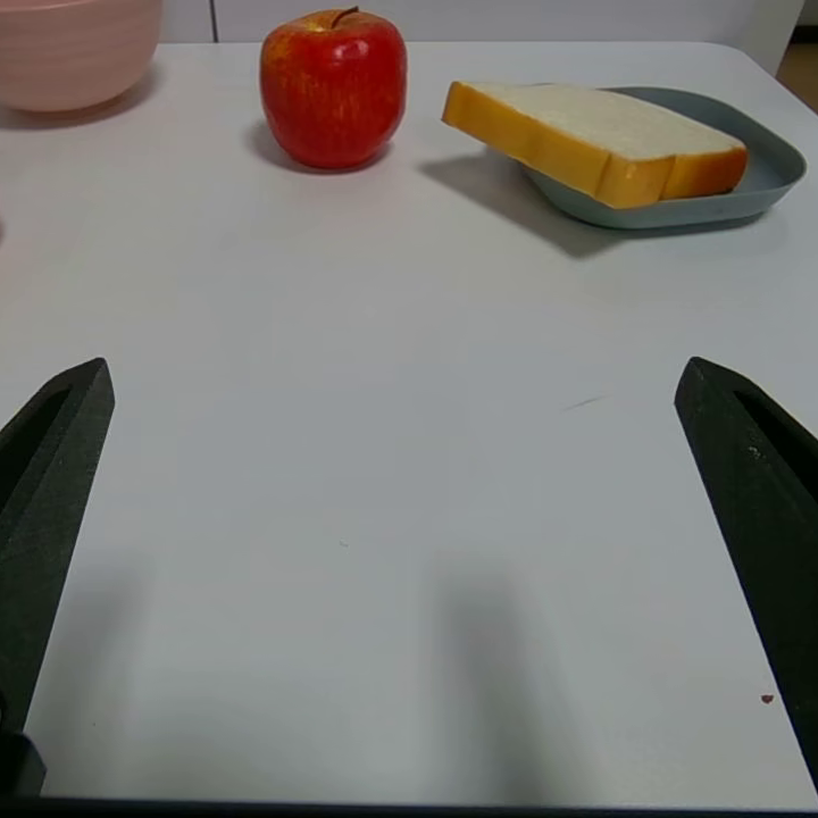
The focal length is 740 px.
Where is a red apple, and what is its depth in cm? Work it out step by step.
Position in the image: (334, 86)
Edges: (260, 89), (406, 89)
Span in pixels = 406 - 260 = 146 px
True span: about 7.5 cm
Depth = focal length * true span / span in pixels = 740 * 7.5 / 146 = 38.0 cm
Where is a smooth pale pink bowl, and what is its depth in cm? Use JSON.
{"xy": [38, 51], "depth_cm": 41.2}
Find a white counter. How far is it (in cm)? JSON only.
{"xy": [323, 476], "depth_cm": 24.4}
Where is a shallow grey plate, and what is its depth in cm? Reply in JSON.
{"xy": [766, 181], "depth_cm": 36.0}
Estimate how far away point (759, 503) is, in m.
0.093
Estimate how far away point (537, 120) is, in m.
0.325
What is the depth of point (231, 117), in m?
0.464
